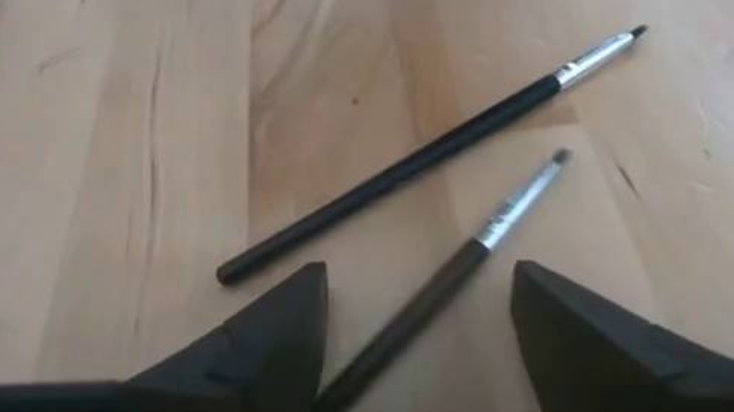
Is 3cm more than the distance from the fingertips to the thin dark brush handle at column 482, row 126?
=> no
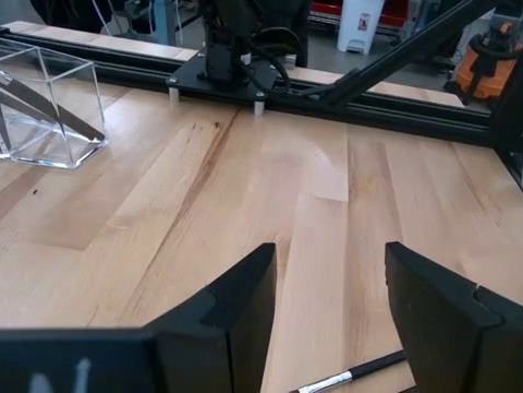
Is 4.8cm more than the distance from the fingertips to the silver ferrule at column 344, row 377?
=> no
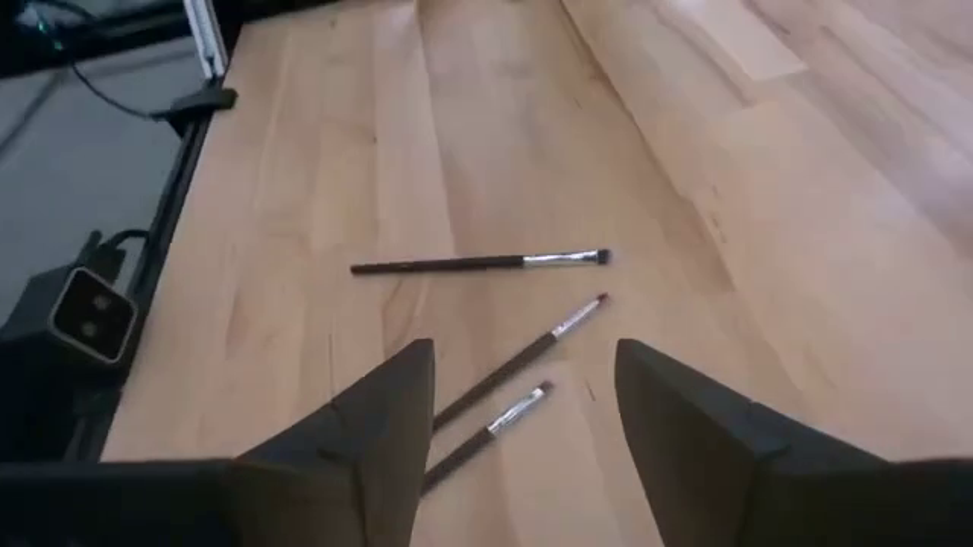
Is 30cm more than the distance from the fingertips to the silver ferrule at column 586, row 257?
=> yes
